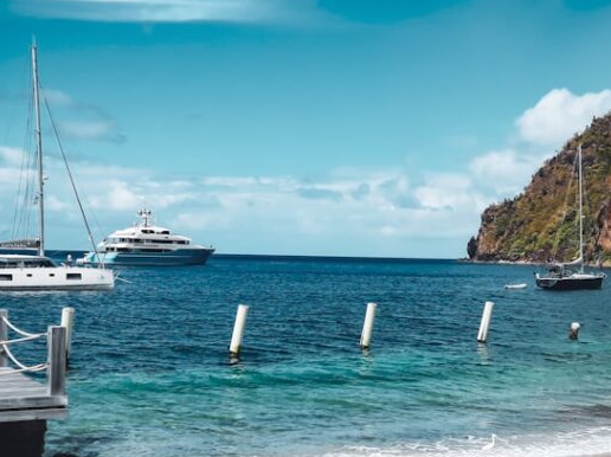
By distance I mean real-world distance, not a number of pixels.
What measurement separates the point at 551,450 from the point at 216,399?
10.9 m

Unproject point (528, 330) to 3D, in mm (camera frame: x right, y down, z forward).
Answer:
(14122, 6510, 45631)

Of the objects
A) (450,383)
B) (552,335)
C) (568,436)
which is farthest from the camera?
(552,335)

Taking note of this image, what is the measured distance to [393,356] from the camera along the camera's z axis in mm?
33717

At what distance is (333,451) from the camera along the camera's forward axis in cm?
1723

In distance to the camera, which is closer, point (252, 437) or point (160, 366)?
point (252, 437)

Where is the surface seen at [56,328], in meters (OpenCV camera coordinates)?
(-4.77, 1.97, 14.85)

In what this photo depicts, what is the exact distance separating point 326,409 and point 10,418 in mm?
9933

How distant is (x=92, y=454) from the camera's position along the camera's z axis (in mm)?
17271

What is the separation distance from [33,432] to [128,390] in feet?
32.7

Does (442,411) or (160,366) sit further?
(160,366)

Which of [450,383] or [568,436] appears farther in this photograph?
[450,383]

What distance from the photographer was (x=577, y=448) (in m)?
17.3

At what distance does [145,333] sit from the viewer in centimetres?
4289

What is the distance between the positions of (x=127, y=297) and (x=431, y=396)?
53442 millimetres

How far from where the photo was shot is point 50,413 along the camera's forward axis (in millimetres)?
14916

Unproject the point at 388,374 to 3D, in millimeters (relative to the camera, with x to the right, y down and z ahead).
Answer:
(3274, 5747, 28618)

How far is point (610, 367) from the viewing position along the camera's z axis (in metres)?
30.3

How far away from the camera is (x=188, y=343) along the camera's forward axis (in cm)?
3845

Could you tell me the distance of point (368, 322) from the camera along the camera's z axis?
119 ft

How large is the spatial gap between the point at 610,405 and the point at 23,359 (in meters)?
25.3

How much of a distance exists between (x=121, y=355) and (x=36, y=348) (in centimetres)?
762

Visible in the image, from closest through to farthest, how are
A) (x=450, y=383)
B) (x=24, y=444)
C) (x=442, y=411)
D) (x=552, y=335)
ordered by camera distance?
(x=24, y=444)
(x=442, y=411)
(x=450, y=383)
(x=552, y=335)
